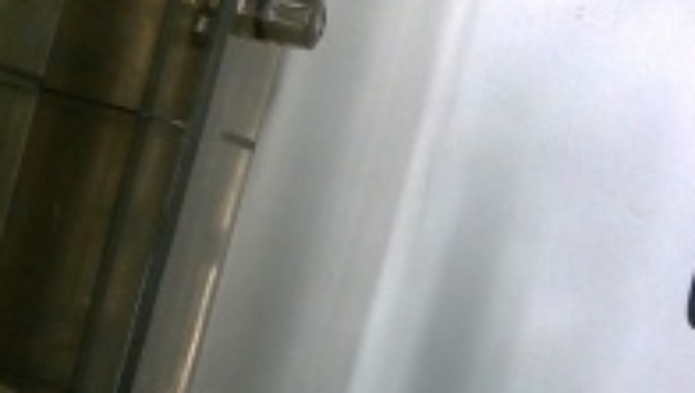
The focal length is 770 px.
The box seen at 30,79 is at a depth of 4.8 in.
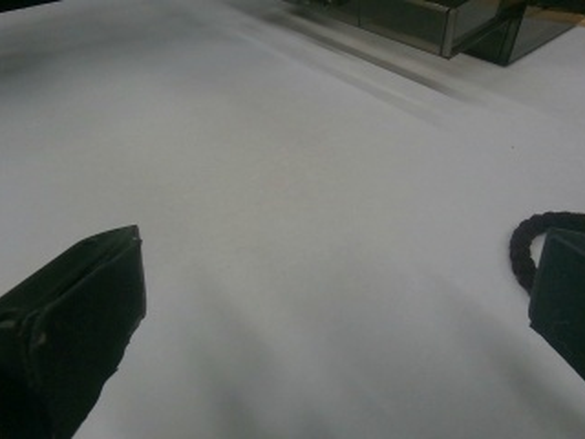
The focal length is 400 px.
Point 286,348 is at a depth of 6.0 in.
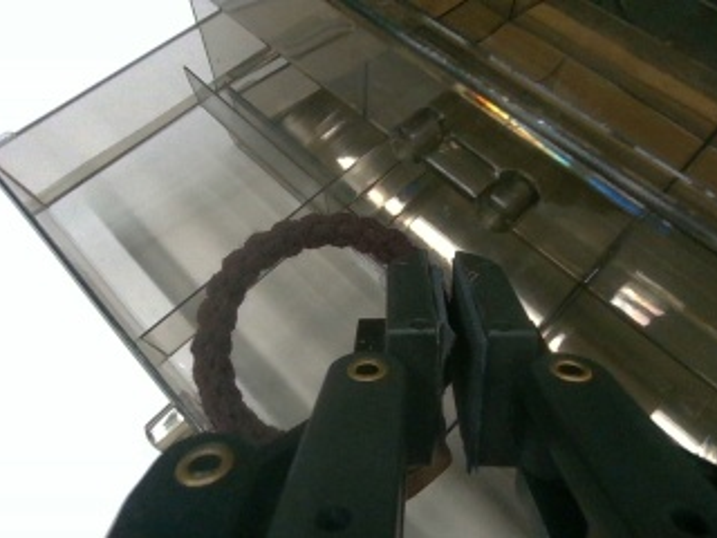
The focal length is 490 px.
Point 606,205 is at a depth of 3.5 in.
